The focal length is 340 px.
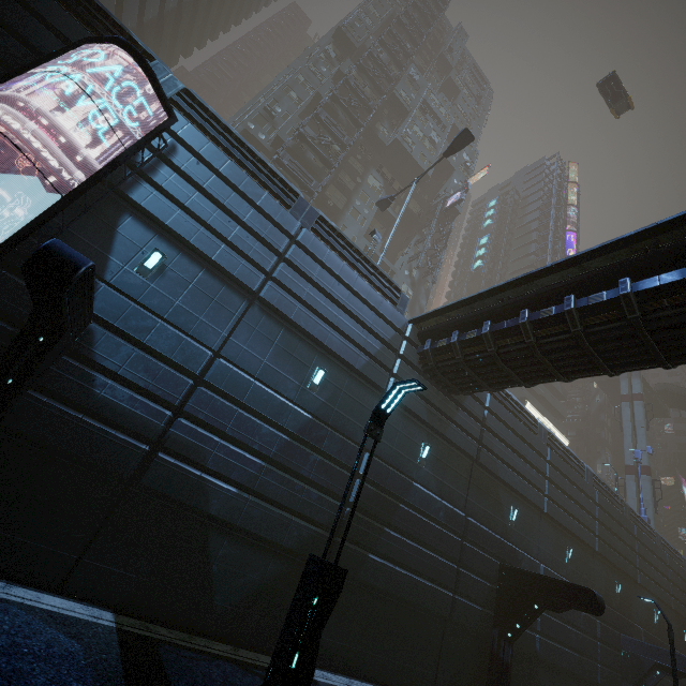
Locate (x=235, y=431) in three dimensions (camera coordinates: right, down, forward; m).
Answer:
(-2.99, 2.46, 9.52)

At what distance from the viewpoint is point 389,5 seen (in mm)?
51281

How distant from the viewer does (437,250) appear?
39.2m

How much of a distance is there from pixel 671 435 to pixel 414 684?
92692 mm

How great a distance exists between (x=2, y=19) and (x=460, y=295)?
6323cm

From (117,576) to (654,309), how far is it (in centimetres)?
1424

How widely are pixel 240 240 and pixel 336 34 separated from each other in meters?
44.1

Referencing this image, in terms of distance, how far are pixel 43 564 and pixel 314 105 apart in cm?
4123

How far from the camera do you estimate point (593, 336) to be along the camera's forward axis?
9773 mm

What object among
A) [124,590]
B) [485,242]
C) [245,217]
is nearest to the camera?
[124,590]

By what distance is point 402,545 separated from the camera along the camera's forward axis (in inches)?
471

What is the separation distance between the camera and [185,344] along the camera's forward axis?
30.5 feet

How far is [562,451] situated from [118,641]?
23514mm

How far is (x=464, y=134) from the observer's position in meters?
21.0

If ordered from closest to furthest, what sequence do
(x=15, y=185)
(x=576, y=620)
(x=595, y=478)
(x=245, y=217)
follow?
(x=15, y=185), (x=245, y=217), (x=576, y=620), (x=595, y=478)

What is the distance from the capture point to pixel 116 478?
26.0 feet

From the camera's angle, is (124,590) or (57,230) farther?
(57,230)

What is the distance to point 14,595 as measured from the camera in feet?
20.3

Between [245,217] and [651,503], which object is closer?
[245,217]

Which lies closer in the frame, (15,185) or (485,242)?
(15,185)

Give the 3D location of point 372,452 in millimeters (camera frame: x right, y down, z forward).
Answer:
(542, 2021, 6309)

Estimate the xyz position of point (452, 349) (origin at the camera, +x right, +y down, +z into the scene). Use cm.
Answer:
(427, 27, 1334)

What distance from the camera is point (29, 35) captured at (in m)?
8.81
